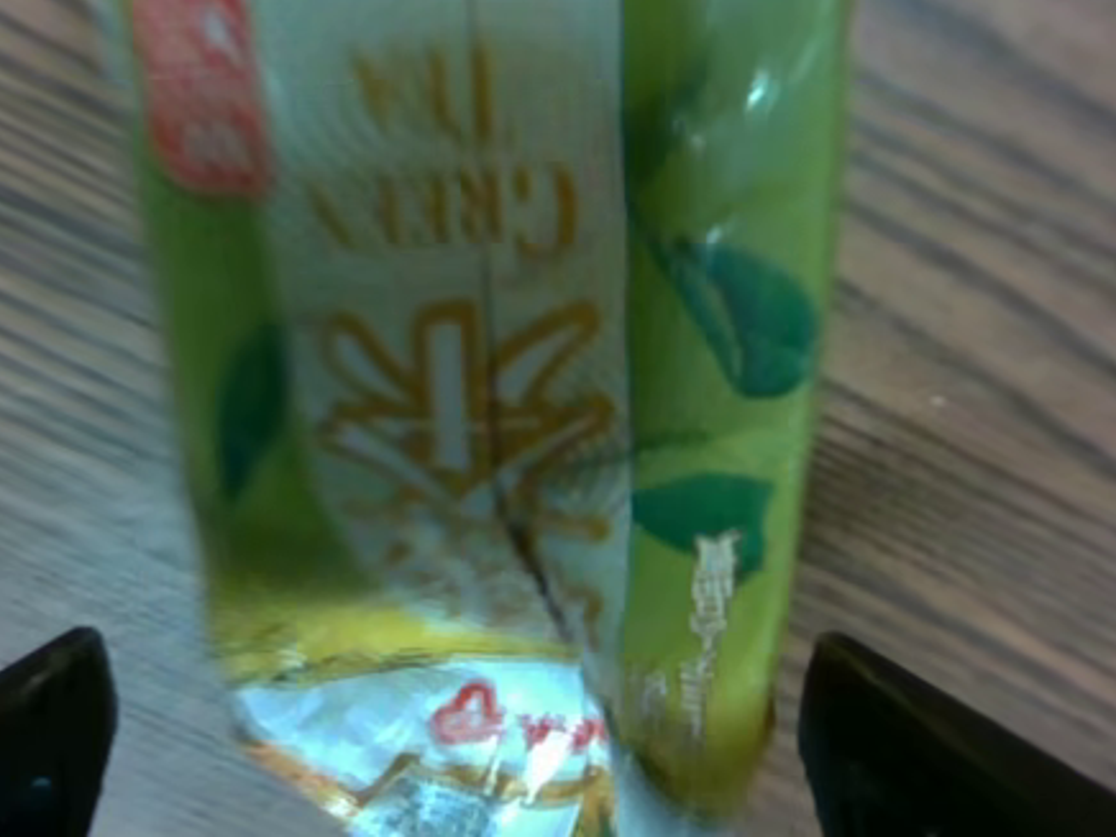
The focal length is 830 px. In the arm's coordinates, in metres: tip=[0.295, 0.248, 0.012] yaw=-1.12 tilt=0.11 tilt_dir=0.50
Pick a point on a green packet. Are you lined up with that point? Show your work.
Green packet: pixel (492, 116)
Where the gripper would land: (451, 674)
Error right in the picture ≈ 0.004 m
Error up in the picture ≈ 0.061 m
Picture right, in the arm's axes = (cos(yaw), sin(yaw)) = (cos(-1.12), sin(-1.12)) = (0.436, -0.900)
Picture up, in the arm's axes = (-sin(yaw), cos(yaw)) = (0.900, 0.436)
Move = error right × picture right + error up × picture up = 0.004 × (0.436, -0.900) + 0.061 × (0.900, 0.436) = (0.057, 0.023) m
Target = tip + move = (0.295, 0.248) + (0.057, 0.023) = (0.352, 0.271) m
Distance to move = √(0.057² + 0.023²) = 0.061 m
Lined up (within 0.02 m)? 0.061 ≥ 0.02, so no
